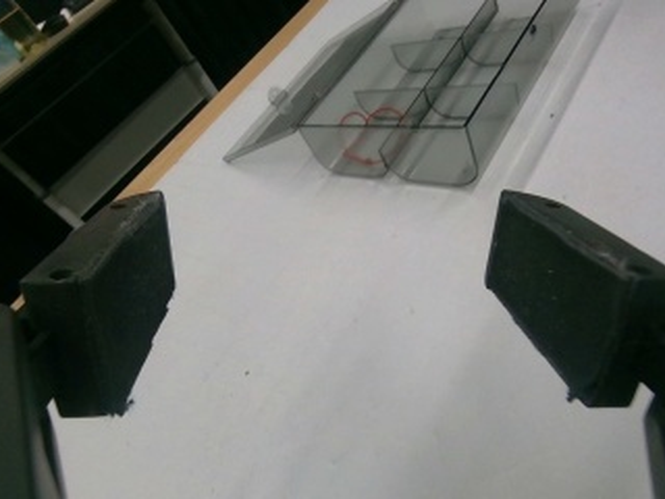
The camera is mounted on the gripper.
I want to know how far pixel x=109, y=123 is from the camera.
Answer: 165.3 cm
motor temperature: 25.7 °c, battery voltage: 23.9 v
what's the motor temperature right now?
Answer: the motor temperature is 25.7 °c.
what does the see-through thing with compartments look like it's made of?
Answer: it looks like clear, slightly smoky plastic.
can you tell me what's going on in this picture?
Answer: two black gripper fingers are spread open over a white surface, with a transparent compartment box holding a thin red loop lying ahead of them.
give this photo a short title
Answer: open gripper facing a clear organizer
